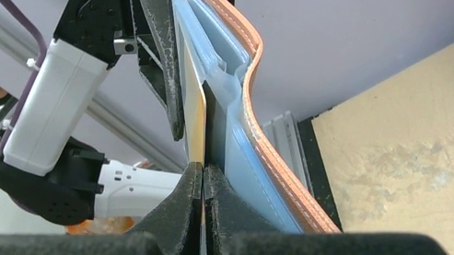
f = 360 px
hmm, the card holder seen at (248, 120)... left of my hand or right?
right

